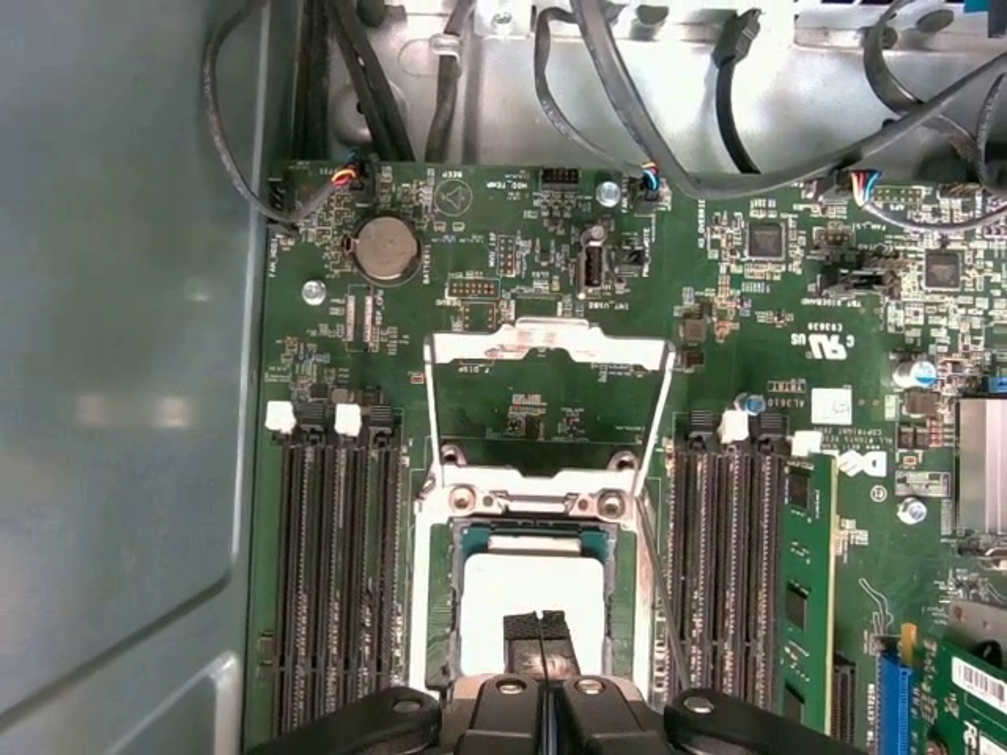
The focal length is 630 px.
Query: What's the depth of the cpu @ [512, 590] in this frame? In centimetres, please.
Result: around 19 centimetres
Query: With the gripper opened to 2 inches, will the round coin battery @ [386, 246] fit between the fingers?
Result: yes
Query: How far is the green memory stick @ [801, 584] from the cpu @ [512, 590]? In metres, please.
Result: around 0.08 metres
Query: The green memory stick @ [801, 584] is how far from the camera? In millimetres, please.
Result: around 180 millimetres
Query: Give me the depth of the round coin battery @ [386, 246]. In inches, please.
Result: around 8 inches
